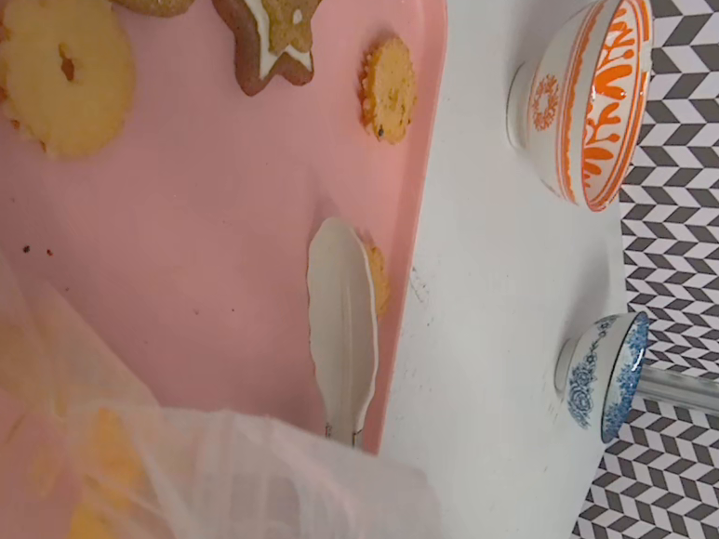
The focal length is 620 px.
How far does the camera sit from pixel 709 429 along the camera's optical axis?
89.7 centimetres

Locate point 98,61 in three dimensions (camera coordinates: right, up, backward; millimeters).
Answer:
(-81, 59, -192)

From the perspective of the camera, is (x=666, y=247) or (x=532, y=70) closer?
(x=532, y=70)

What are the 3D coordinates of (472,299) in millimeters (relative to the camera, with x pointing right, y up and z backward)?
(82, -25, -495)

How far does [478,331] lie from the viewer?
515mm

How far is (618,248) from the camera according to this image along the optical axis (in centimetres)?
78.4

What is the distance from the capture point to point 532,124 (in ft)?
1.457

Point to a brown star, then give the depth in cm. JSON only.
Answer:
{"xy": [272, 11], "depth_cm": 24.8}

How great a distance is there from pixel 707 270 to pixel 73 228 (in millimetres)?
745

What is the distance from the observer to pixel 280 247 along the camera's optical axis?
28.9 centimetres

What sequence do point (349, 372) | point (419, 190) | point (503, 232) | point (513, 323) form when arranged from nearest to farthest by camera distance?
1. point (349, 372)
2. point (419, 190)
3. point (503, 232)
4. point (513, 323)

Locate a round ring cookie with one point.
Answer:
[68, 70]

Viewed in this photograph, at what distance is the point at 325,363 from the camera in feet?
1.044

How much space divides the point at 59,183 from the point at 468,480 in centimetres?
45.3

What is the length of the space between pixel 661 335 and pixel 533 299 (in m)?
0.399

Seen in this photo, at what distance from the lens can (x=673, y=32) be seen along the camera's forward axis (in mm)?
575

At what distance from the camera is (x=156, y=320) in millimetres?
232

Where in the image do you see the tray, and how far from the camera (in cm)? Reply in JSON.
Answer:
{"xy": [194, 193], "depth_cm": 24.1}

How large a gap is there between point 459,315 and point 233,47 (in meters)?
0.284

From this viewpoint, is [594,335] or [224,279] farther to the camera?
[594,335]
